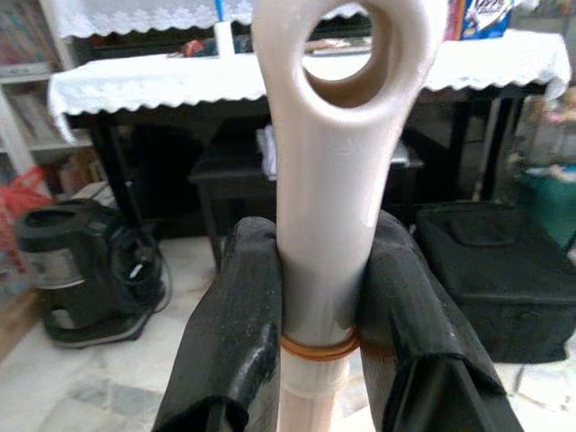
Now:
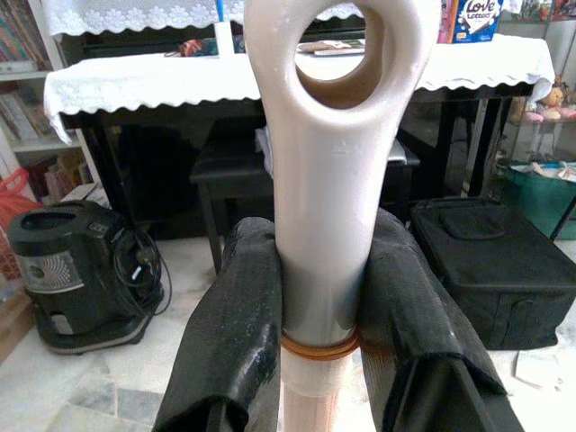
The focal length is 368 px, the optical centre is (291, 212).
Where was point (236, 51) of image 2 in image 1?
[236, 51]
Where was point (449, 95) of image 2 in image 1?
[456, 95]
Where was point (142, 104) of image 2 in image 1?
[142, 105]
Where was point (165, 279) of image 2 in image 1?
[165, 277]
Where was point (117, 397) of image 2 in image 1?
[112, 392]
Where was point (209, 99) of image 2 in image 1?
[207, 99]
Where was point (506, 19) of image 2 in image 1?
[523, 14]
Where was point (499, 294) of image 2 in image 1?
[504, 305]
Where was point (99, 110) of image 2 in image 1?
[101, 110]
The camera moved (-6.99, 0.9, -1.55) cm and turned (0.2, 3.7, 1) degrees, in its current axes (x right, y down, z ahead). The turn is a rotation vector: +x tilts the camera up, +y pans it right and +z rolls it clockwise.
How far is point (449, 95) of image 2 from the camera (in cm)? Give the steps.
Same point in image 1: (456, 95)
Lens distortion: small
Corrected for the turn = (456, 95) rotated by (-0.2, -3.7, -1) degrees = (426, 97)
Parallax in x = 426 - 449 = -23 px
Pixels from centre = 426 - 291 = 135 px
Depth = (focal length × move right - pixels from centre × move ahead) / parallax = (368 × (-6.99) - 135 × (-1.55)) / (-23) = (-2572.32 - (-209.25)) / (-23) = -2363.07 / (-23) = 102.7 cm
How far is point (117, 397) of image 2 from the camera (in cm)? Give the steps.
Same point in image 1: (112, 392)
Lens distortion: small
Corrected for the turn = (112, 392) rotated by (-0.2, -3.7, -1) degrees = (85, 403)
Parallax in x = 85 - 117 = -32 px
Pixels from centre = 85 - 291 = -206 px
Depth = (focal length × move right - pixels from centre × move ahead) / parallax = (368 × (-6.99) - (-206) × (-1.55)) / (-32) = (-2572.32 - 319.3) / (-32) = -2891.62 / (-32) = 90.4 cm
